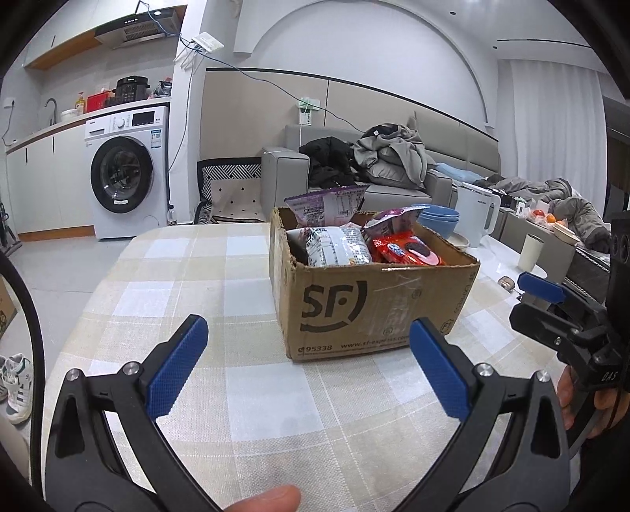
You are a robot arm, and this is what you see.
Give the 3D distance separating the spot at (273, 397) and the spot at (197, 394). Report lengths in cm.
Answer: 7.9 cm
please estimate depth for the spot at (147, 275)
Report lengths in cm.
Answer: 37.3 cm
i need the depth for the spot at (398, 417)
Report lengths in cm.
Answer: 18.1 cm
Could you estimate how far the spot at (205, 119) is from the camera, in cm?
Answer: 201.5 cm
Depth-wise, which is further back, the spot at (383, 196) or the spot at (273, 397)?
Answer: The spot at (383, 196)
From the camera, how far is the spot at (197, 394), in cm?
Answer: 19.3 cm
Guess how far the spot at (246, 391) is from the lens. Report lengths in cm.
Answer: 21.0 cm
